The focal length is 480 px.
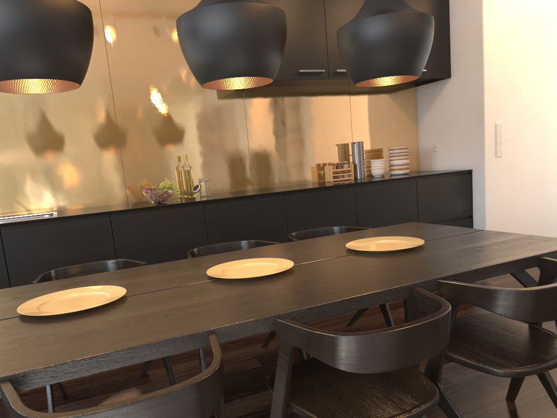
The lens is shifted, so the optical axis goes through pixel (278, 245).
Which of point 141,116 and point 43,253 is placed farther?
point 141,116

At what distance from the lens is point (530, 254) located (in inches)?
71.5

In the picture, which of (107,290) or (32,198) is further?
(32,198)

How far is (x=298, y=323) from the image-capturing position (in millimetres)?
1312

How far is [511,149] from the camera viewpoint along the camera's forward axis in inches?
171

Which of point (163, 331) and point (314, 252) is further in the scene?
point (314, 252)

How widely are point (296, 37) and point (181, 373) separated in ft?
8.71

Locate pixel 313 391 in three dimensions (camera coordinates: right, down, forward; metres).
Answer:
(0.11, 0.45, 1.48)

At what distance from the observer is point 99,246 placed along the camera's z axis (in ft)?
10.2

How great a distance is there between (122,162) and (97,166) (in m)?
0.19

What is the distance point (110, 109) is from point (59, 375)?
9.77ft

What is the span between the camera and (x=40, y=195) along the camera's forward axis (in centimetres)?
356

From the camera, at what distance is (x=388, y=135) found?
4.79 metres

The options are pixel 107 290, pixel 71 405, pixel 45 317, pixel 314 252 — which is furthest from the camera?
pixel 71 405

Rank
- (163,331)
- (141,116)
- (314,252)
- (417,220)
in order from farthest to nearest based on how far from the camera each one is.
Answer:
(417,220) → (141,116) → (314,252) → (163,331)

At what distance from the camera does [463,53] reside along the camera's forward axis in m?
4.26

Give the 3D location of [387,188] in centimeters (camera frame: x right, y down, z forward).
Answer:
(91, -47, 400)

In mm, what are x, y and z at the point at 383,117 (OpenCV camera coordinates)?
(1031, -1259, 4736)

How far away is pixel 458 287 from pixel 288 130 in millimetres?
3050

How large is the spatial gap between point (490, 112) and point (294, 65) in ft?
5.88

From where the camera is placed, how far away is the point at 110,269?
8.42 ft

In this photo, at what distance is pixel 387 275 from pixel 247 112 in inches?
111

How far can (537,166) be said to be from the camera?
4516 millimetres
